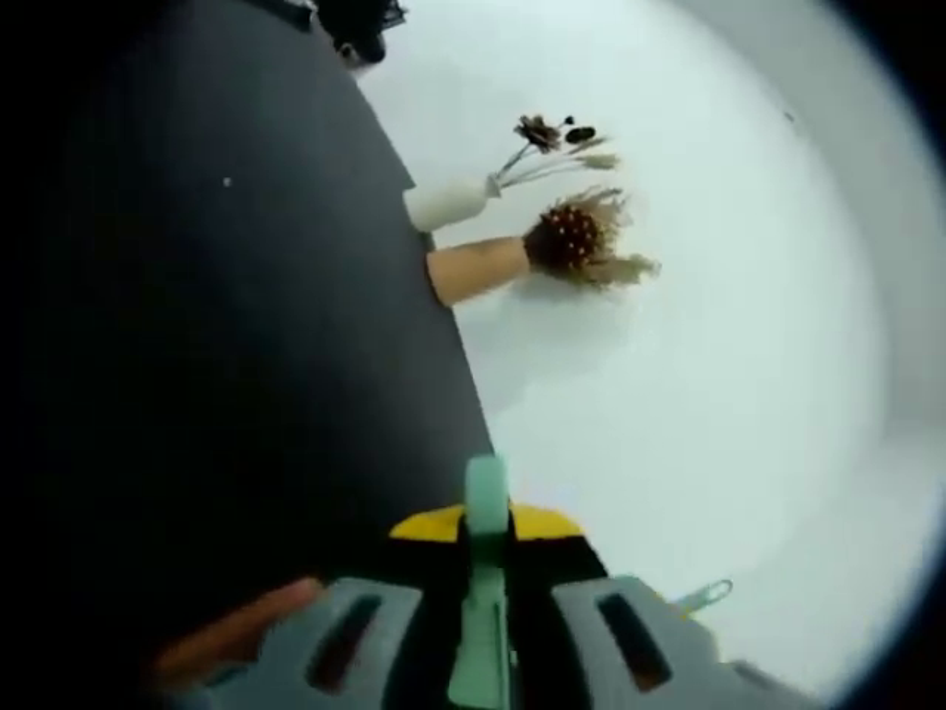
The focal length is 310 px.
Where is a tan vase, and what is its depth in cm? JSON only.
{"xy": [464, 272], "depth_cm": 41.9}
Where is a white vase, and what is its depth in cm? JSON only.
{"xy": [441, 206], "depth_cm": 40.6}
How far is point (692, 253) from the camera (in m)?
0.53
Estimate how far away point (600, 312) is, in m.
0.55
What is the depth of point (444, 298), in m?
0.43
